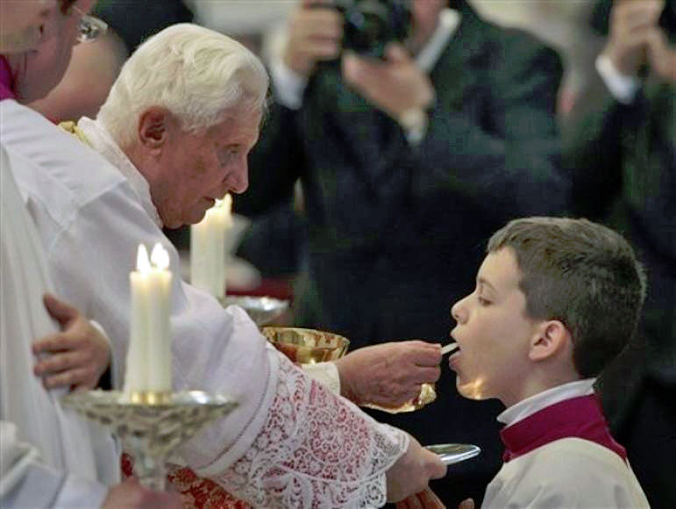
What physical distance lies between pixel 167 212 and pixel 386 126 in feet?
15.6

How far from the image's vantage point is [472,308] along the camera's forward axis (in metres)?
7.30

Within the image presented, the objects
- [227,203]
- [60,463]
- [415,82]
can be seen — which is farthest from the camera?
[415,82]

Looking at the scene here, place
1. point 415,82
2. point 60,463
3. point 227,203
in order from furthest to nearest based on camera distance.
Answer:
point 415,82 → point 227,203 → point 60,463

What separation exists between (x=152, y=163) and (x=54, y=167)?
786mm

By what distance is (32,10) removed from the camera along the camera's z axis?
18.8 feet

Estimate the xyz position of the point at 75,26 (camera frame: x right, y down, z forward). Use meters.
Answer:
(-0.40, -0.34, 5.97)

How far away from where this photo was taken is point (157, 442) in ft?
17.4

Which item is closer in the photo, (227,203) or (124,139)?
(124,139)

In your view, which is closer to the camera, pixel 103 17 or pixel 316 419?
pixel 316 419

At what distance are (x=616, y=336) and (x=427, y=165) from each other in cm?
437

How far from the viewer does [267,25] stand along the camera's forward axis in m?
13.3

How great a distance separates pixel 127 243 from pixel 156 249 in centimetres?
67

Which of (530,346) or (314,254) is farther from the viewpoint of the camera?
(314,254)

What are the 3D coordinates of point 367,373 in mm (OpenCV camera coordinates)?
(55, 219, 7295)

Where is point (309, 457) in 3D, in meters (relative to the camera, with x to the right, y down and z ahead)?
(-0.05, 0.34, 6.64)

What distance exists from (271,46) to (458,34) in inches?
48.3

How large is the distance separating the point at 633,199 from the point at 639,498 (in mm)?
5184

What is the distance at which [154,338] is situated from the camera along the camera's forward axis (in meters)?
5.29

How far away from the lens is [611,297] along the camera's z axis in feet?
23.7

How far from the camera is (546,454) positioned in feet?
23.0

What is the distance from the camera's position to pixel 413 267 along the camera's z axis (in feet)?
38.4

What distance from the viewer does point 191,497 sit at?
6.99m
